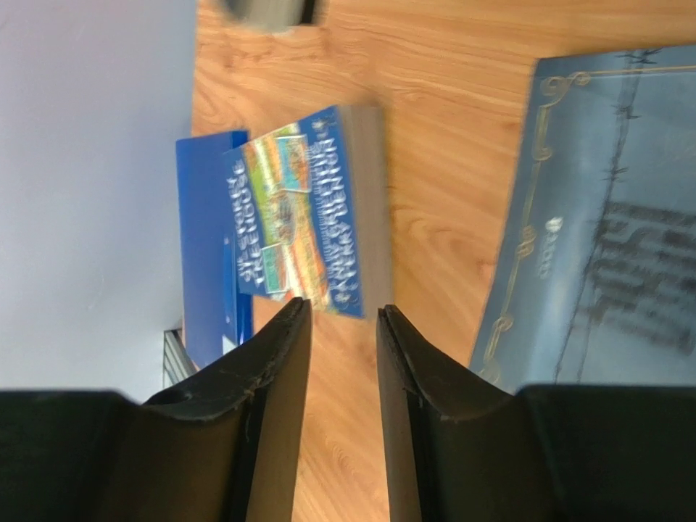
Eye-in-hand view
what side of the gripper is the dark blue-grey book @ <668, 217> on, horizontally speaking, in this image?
right

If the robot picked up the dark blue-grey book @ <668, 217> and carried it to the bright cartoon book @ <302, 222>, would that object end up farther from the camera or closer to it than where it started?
farther

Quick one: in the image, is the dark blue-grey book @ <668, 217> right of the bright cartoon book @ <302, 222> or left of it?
right

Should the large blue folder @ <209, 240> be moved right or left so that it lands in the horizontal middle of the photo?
right

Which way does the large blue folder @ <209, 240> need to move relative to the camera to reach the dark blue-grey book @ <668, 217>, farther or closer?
closer

